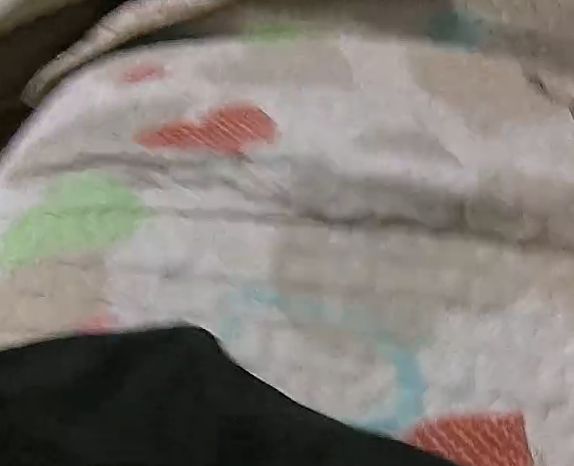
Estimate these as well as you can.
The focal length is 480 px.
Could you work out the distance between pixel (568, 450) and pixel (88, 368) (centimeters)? 20.8 centimeters
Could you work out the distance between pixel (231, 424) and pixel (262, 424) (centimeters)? 1.1 centimeters
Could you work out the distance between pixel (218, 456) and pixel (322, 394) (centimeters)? 5.7 centimeters
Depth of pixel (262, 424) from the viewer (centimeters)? 15.8 centimeters
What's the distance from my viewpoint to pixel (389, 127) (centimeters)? 29.9 centimeters
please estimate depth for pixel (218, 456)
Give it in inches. 5.9 inches
